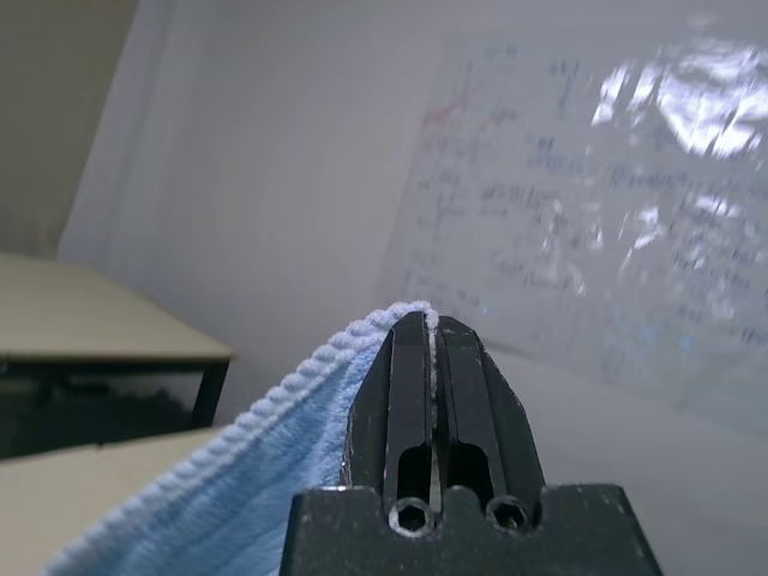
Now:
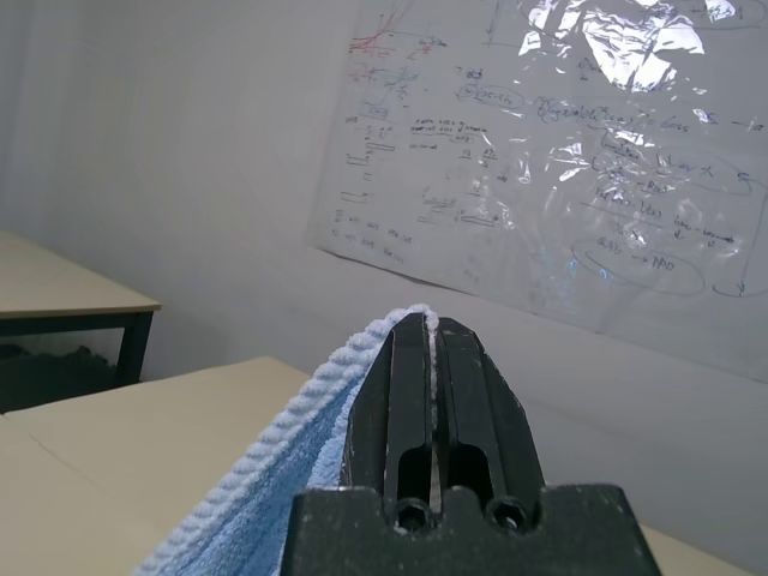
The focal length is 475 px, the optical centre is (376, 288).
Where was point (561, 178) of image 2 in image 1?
[636, 244]
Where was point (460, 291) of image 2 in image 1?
[529, 355]
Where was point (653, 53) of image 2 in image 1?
[733, 122]
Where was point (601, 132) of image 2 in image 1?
[679, 200]
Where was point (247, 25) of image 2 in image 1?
[331, 101]
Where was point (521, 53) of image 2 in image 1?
[593, 124]
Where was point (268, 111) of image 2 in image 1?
[346, 177]
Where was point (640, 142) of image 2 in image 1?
[722, 210]
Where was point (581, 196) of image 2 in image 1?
[658, 263]
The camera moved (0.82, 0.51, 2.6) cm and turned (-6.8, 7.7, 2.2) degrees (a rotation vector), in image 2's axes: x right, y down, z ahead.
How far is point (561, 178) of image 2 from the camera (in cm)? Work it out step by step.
In image 1: (636, 244)
Lens distortion: small
Corrected for the turn = (636, 244) rotated by (6.8, -7.7, -2.2) degrees = (559, 182)
Shift in y = 182 − 178 = 4 px, too small to triangulate
Depth by eye ≈ 101.6 cm
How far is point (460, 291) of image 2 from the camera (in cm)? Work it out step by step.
In image 1: (529, 355)
Lens distortion: small
Corrected for the turn = (529, 355) rotated by (6.8, -7.7, -2.2) degrees = (461, 292)
Shift in x = 461 − 460 = 1 px, too small to triangulate
Depth by eye ≈ 112.0 cm
